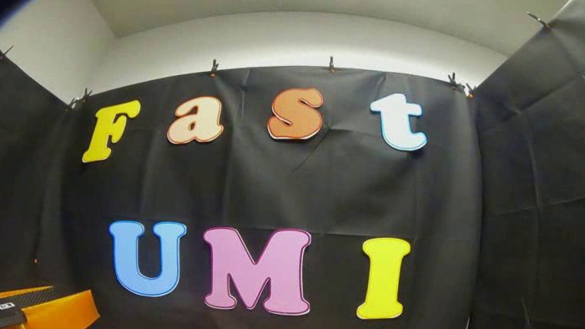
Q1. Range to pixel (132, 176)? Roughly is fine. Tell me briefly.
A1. Roughly 96 centimeters.

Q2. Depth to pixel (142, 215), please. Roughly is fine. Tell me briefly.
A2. Roughly 88 centimeters.

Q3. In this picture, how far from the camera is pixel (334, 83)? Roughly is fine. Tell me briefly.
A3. Roughly 115 centimeters.

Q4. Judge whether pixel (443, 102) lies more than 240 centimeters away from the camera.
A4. No.

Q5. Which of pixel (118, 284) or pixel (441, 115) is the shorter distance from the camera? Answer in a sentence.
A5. Pretty sure it's pixel (118, 284).

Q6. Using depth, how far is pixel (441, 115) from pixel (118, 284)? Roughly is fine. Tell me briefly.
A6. approx 153 centimeters

